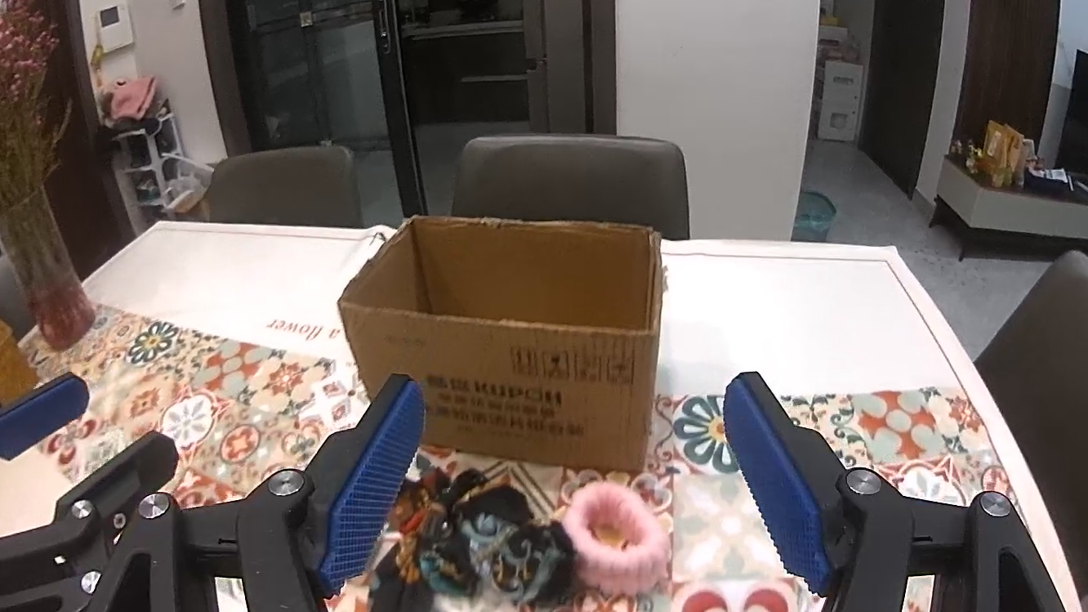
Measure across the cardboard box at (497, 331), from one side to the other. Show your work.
Real size ~ 20.3 cm
Edge pixels: (488, 454), (506, 221)
Size in pixels = sqrt((506 - 488)**2 + (454 - 221)**2) = 234 px
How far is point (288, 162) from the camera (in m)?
0.808
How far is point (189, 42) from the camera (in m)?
1.449
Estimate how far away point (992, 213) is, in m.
1.710
